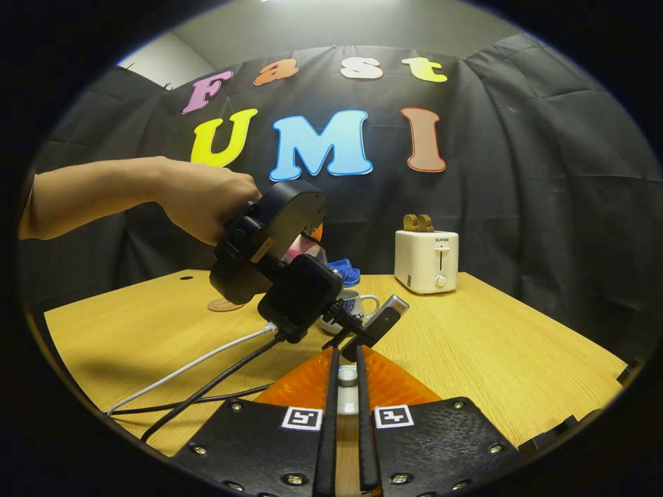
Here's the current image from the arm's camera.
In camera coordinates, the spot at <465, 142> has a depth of 0.65 m.
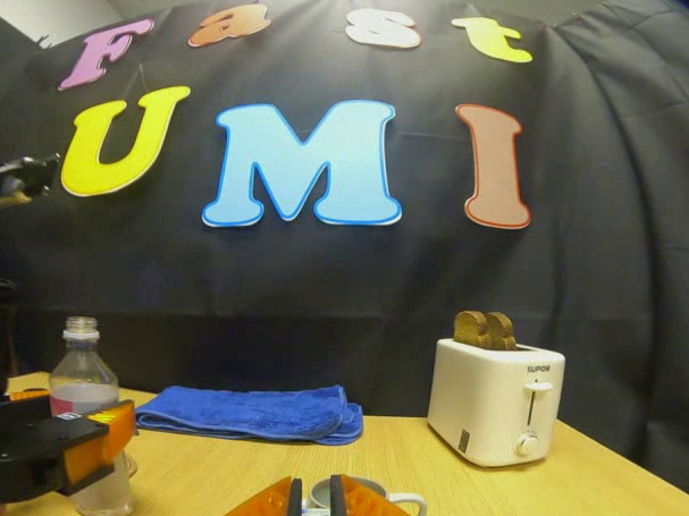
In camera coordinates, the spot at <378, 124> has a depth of 0.68 m.
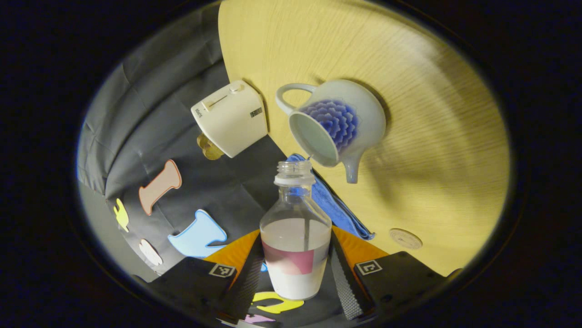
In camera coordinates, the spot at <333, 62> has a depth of 0.10 m.
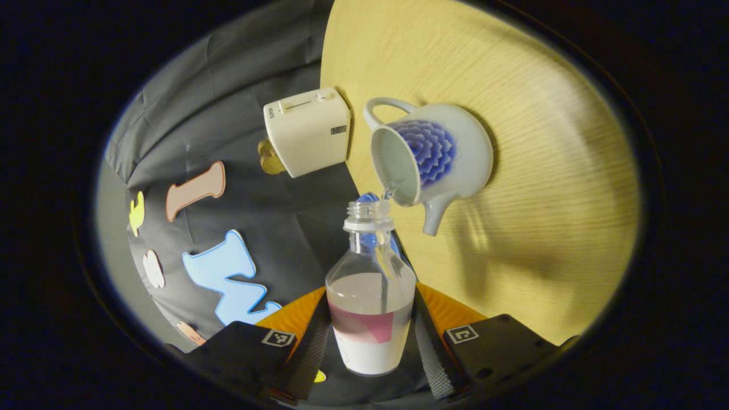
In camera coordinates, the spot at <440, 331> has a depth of 0.07 m.
